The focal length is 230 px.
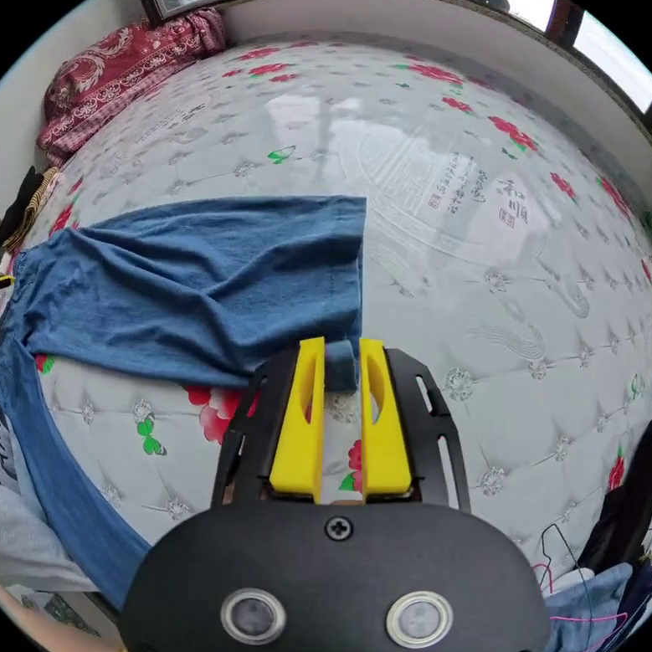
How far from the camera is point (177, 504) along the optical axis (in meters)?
0.154

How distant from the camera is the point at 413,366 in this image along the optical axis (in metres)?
0.093

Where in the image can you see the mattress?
(463, 130)

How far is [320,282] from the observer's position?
0.200 meters

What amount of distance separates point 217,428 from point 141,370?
3.78 inches

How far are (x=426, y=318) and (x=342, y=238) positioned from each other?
100 mm

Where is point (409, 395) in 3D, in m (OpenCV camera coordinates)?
(0.031, 0.025, 0.080)

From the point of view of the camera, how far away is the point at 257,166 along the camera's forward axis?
9.82 inches

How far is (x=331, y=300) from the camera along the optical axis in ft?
0.627

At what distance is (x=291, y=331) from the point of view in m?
0.180

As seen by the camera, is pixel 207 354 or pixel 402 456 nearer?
pixel 402 456

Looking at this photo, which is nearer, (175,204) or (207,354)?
(207,354)

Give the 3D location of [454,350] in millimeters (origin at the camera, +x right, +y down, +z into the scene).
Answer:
(109, 19, 181)

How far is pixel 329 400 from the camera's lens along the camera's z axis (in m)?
0.175

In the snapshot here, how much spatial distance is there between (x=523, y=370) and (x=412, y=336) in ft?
0.400

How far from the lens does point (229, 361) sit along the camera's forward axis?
17.9 centimetres

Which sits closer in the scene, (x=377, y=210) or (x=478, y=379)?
(x=478, y=379)

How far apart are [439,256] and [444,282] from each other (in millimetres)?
28
